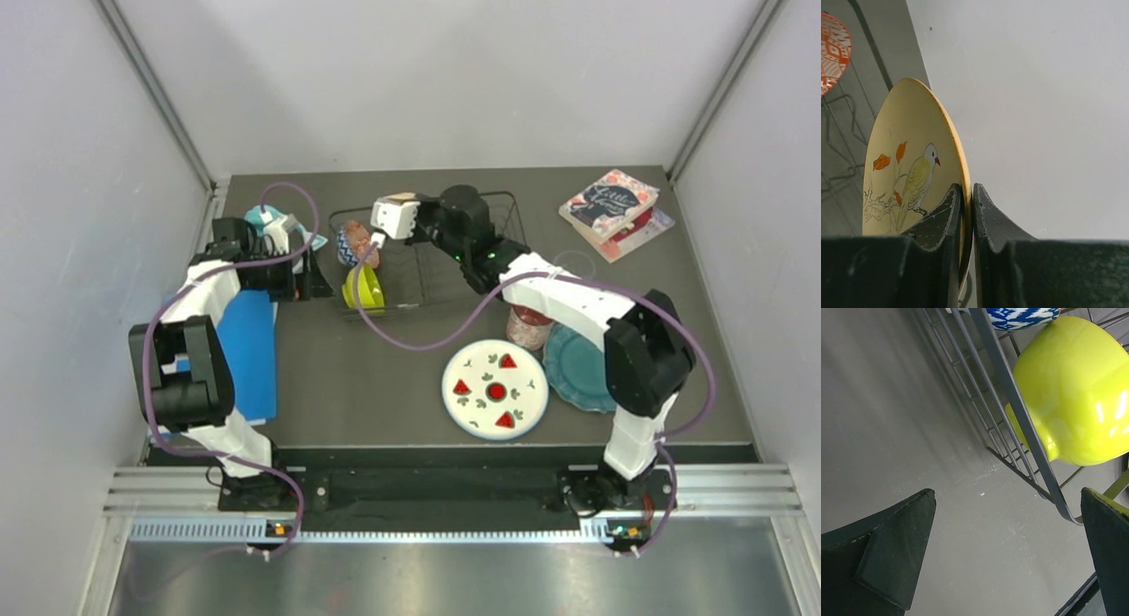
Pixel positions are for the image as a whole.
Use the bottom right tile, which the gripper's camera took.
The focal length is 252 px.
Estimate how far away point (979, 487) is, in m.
0.249
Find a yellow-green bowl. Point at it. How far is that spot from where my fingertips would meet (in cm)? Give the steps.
Where the fingertips would meet: pixel (1006, 494), depth ≈ 14.9 cm
Yellow-green bowl: pixel (1085, 398), depth ≈ 13.7 cm
Forward = object depth - fingertip depth = 13.7 - 14.9 = -1.2 cm
Right of the fingertips ≈ 4.3 cm
Down from the fingertips ≈ -5.4 cm
Total distance = sqrt(forward^2 + right^2 + down^2) = sqrt((-1.2)^2 + 4.3^2 + (-5.4)^2) = 7.0 cm
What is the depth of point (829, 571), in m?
0.065
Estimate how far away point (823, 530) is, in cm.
18.0
